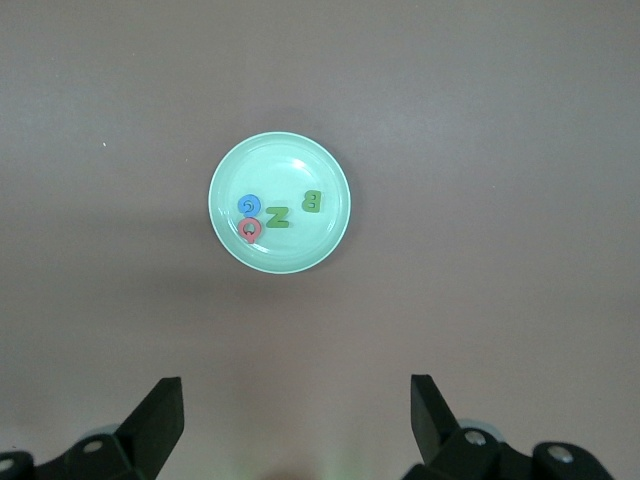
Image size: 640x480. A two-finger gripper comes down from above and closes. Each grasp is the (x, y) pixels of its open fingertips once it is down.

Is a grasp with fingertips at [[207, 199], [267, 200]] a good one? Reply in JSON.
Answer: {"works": true}

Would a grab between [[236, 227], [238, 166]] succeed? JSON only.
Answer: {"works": false, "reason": "too_narrow"}

